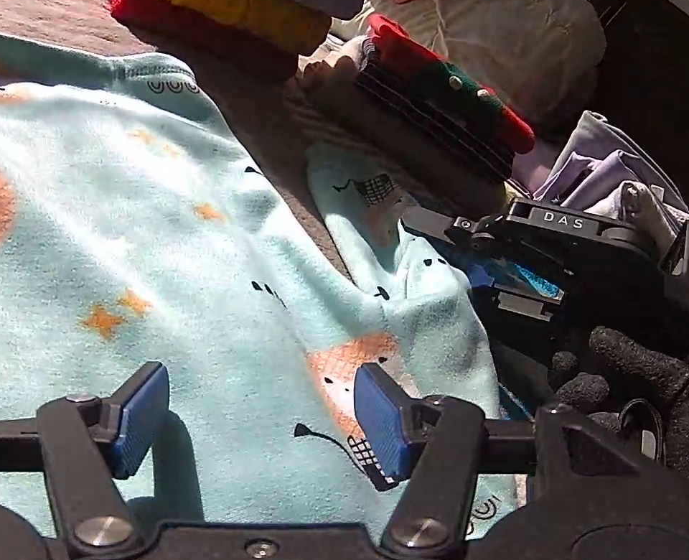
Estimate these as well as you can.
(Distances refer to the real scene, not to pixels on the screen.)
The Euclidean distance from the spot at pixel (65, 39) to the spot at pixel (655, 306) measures 40 centimeters.
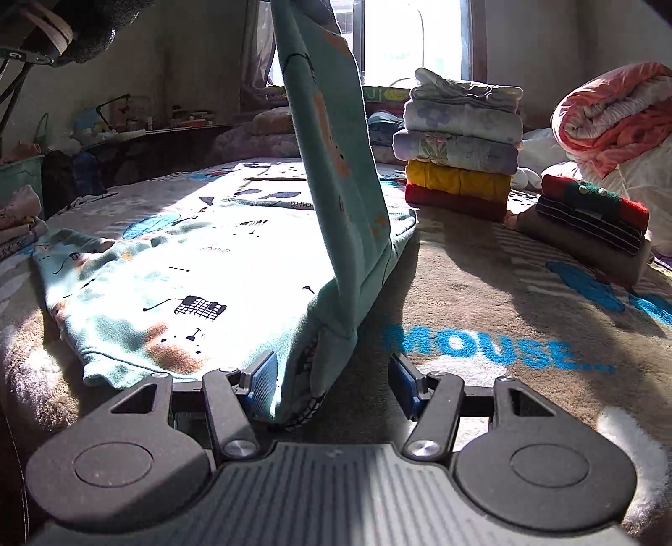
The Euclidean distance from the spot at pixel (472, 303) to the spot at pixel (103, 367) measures 28 centimeters.
